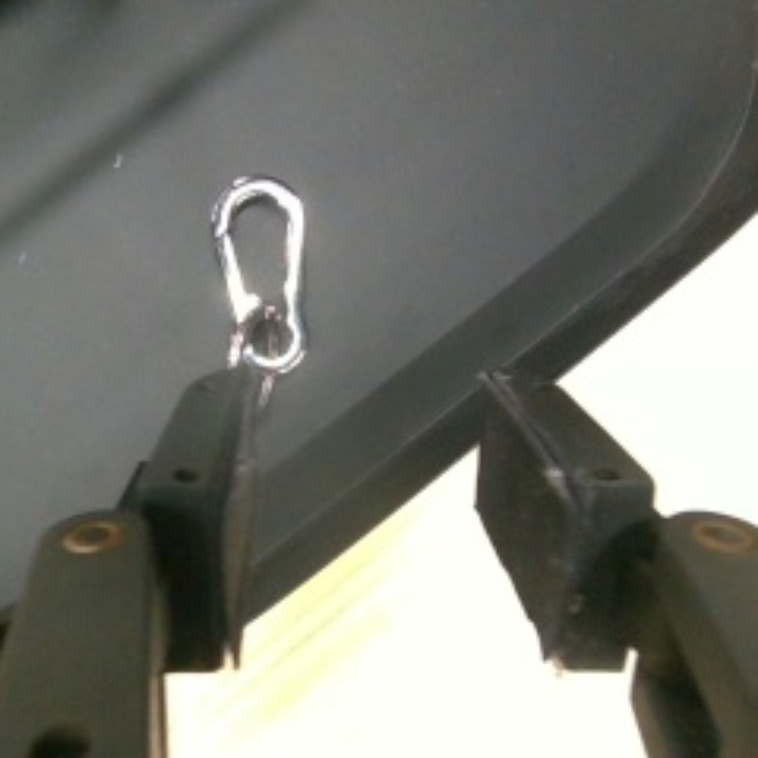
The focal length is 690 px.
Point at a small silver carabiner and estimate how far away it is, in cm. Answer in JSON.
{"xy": [251, 187], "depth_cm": 17.1}
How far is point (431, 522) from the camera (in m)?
0.182
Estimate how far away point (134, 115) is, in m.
0.167
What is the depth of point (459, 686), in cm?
18.4
